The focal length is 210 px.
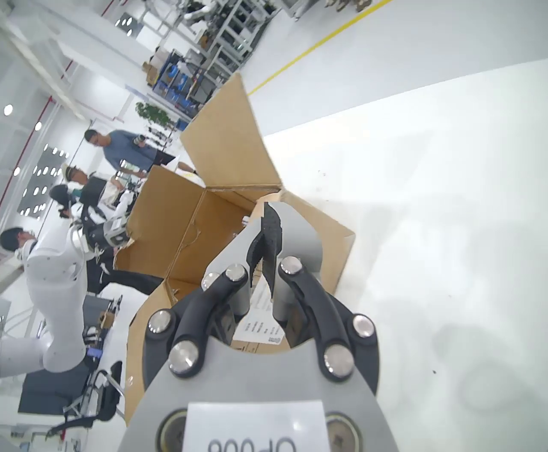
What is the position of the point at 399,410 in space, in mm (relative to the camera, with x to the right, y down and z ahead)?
(138, 198, 193)

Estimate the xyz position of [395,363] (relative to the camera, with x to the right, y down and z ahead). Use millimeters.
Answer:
(142, 159, 213)

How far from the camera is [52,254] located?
389 mm

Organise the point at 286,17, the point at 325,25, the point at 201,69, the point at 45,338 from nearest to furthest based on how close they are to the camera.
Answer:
the point at 45,338 < the point at 325,25 < the point at 286,17 < the point at 201,69

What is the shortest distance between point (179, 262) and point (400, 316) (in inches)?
16.79

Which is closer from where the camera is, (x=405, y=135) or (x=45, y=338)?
(x=405, y=135)

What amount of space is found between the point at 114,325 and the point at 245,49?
6.001m

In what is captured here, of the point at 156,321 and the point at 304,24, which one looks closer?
the point at 156,321

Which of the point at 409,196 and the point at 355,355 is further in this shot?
the point at 409,196

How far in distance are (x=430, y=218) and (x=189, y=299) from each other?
28.0 cm

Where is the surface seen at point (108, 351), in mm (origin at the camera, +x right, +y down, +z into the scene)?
(-2755, 2329, 3419)

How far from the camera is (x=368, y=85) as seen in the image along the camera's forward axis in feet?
4.272

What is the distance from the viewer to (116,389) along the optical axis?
1496mm

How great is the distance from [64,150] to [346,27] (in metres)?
7.636

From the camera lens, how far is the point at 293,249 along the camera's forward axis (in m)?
0.093

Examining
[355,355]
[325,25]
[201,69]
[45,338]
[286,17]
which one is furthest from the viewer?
[201,69]

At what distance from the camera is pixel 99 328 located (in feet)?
12.488

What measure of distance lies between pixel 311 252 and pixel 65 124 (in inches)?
337.37

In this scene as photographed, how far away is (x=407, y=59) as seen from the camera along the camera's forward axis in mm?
1116

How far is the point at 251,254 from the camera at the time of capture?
9.8 centimetres

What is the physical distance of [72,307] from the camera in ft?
1.460

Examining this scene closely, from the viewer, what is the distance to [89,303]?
152.26 inches

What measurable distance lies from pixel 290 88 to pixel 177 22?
13.326ft
